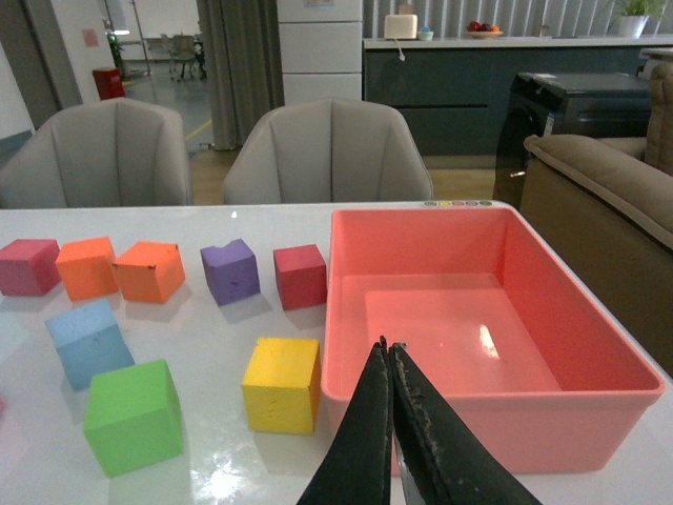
Q: What depth does the camera see the surface at (x=470, y=342) at?
A: 0.485 metres B: 0.144 metres C: 0.264 metres
A: A
Q: Roughly how far is the surface at (x=470, y=342) from the surface at (x=388, y=160) in the actual scene?
A: 0.602 metres B: 0.390 metres
A: A
Q: Is the distance from the camera to the surface at (x=305, y=262) greater than the distance to the surface at (x=388, y=160)?
A: No B: Yes
A: A
Q: Report the depth value at the surface at (x=530, y=342).
A: 0.756 metres B: 1.190 metres C: 1.874 metres D: 0.480 metres
A: D
